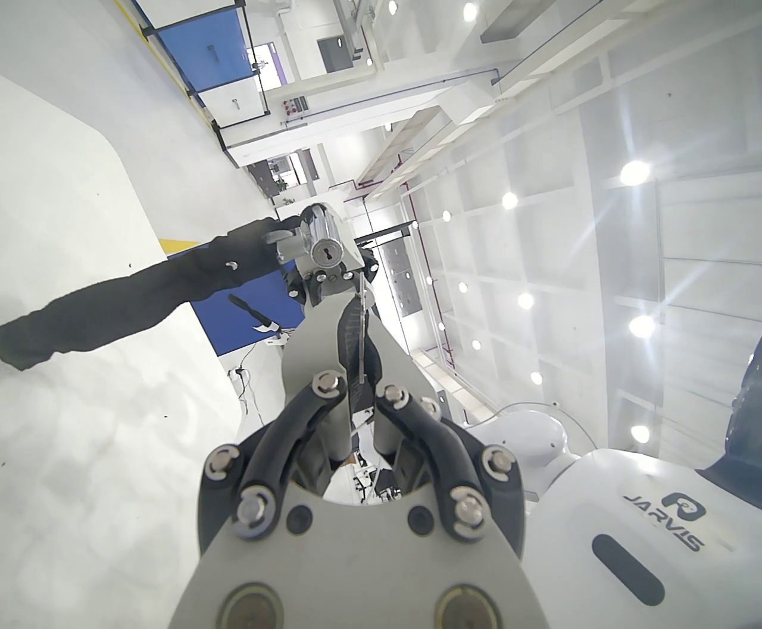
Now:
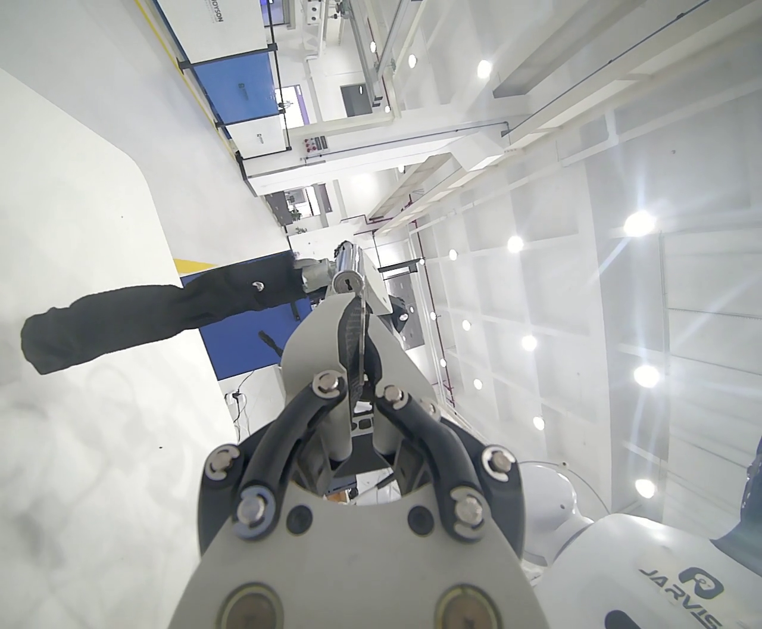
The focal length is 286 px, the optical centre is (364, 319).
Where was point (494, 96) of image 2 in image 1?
[482, 41]
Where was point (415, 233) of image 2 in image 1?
[406, 196]
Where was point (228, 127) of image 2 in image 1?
[201, 95]
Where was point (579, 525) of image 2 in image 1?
[568, 461]
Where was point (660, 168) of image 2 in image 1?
[655, 113]
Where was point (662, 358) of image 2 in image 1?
[657, 308]
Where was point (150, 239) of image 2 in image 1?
[133, 217]
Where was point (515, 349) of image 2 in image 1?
[512, 308]
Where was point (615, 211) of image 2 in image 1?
[611, 160]
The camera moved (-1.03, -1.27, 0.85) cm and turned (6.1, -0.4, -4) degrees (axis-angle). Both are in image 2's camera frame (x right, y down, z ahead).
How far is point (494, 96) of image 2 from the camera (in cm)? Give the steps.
Same point in image 1: (482, 41)
Lens distortion: too large to triangulate
Depth ≈ 330.8 cm
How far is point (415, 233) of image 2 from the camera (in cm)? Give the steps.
Same point in image 1: (406, 196)
Lens distortion: small
Corrected for the turn = (406, 196) rotated by (-6.1, 0.4, 4) degrees = (414, 234)
Disparity in x = 414 - 415 = -1 px, too small to triangulate
Depth ≈ 626.3 cm
